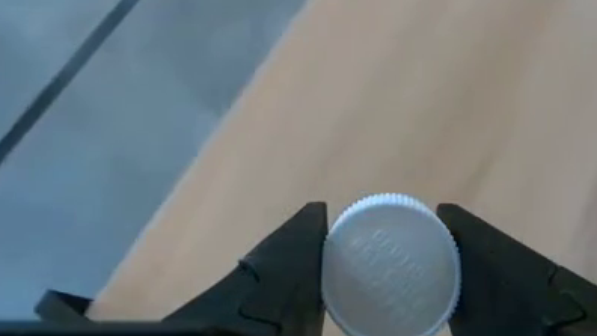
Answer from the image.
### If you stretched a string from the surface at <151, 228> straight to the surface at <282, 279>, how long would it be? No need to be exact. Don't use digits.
Two hundred eighteen millimetres

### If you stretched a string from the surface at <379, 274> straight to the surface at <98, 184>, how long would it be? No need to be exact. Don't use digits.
One thousand four hundred seventy-four millimetres

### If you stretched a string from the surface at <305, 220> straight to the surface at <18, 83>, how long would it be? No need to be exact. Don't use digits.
One thousand eight hundred sixty-two millimetres

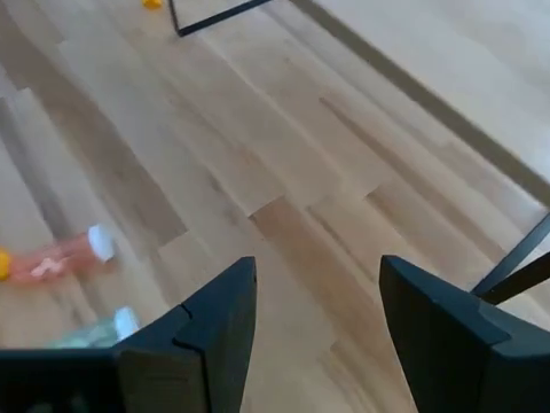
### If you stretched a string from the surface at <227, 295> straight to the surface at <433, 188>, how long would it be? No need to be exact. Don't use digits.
Two hundred ninety-two millimetres

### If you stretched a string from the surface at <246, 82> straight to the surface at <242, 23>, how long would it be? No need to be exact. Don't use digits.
Ninety-seven millimetres

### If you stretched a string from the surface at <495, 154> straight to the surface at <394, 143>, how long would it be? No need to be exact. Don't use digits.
One hundred eighty-six millimetres

